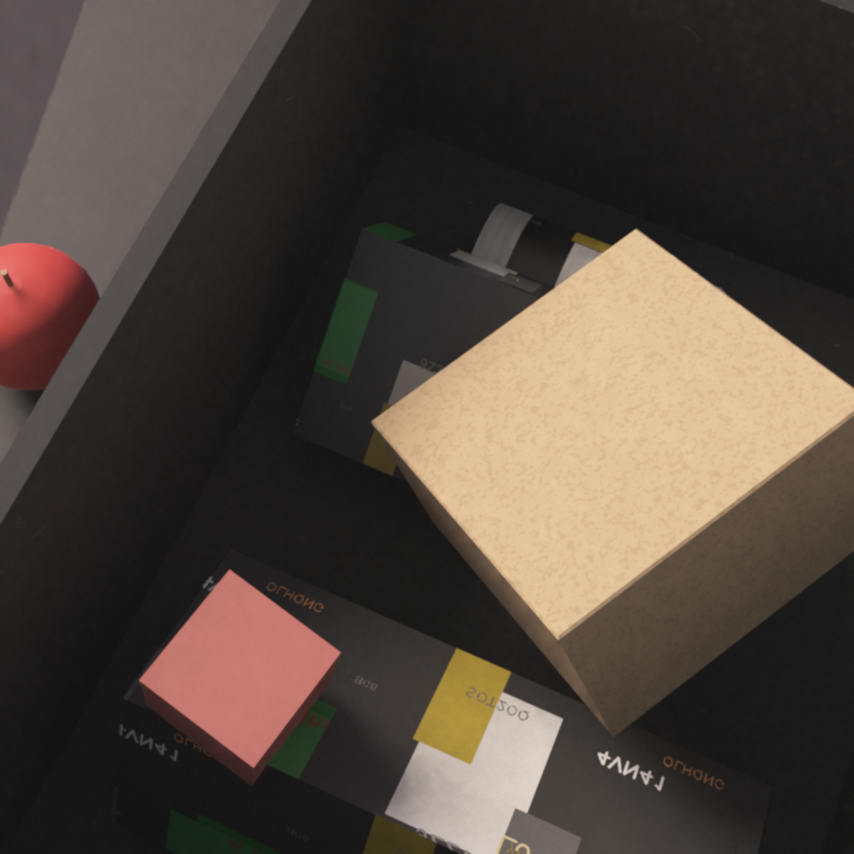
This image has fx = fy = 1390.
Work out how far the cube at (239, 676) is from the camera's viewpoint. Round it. 41 centimetres.
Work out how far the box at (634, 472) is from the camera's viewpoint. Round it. 42 centimetres.
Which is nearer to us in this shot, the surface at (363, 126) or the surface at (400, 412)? The surface at (400, 412).
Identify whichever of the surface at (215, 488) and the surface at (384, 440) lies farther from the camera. The surface at (215, 488).
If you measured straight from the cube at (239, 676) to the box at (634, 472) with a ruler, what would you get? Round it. 13 centimetres.
